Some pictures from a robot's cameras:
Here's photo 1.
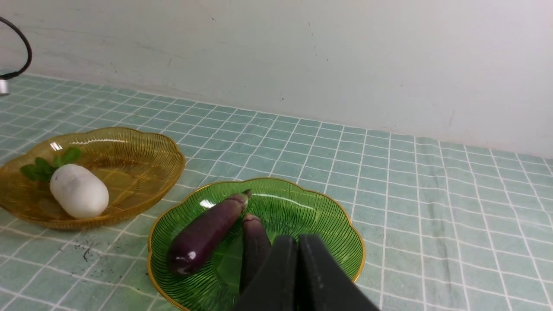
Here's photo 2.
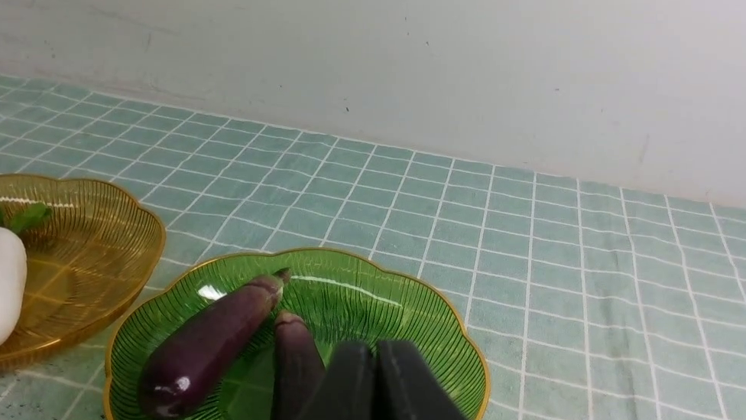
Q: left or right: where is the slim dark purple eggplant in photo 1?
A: Left
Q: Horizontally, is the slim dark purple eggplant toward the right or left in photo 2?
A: Left
